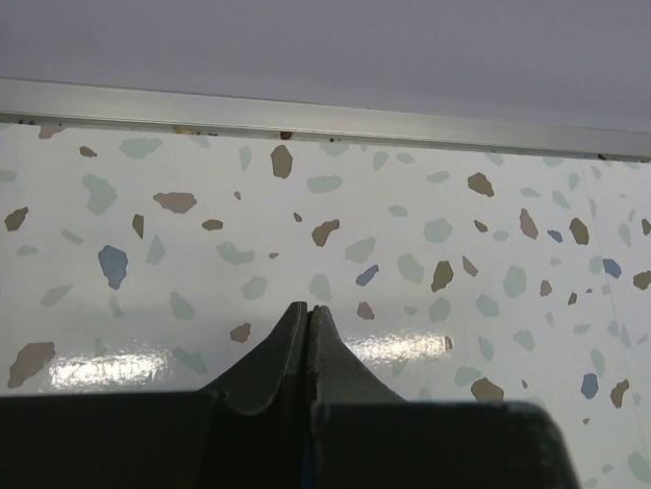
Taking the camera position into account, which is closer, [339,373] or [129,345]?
[339,373]

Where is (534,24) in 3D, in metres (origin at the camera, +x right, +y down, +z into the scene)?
(0.101, -0.106, 0.193)

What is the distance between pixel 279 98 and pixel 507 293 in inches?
7.05

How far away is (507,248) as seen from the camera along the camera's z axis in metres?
0.25

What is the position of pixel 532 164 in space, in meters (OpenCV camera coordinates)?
(0.142, -0.055, 0.273)

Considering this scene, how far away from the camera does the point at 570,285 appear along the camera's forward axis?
0.26 meters

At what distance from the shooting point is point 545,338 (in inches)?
9.50

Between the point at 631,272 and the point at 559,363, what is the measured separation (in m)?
0.09

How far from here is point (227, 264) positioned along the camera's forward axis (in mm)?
211

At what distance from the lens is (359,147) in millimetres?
246

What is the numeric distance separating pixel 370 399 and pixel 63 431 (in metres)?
0.05

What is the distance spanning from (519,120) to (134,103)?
0.24 meters

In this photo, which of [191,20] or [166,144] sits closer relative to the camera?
[191,20]

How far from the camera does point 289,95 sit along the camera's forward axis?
235 millimetres

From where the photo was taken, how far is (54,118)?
21.3 centimetres

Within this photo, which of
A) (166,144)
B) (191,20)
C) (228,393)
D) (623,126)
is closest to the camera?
(228,393)

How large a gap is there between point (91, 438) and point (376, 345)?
195mm

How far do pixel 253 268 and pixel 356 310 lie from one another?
0.06 meters

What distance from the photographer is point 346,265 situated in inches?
8.84

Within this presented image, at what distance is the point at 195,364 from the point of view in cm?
19.5

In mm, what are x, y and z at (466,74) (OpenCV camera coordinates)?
(80, -96, 228)

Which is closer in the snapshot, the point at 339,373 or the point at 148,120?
the point at 339,373

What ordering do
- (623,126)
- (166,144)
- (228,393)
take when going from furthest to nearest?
(623,126)
(166,144)
(228,393)
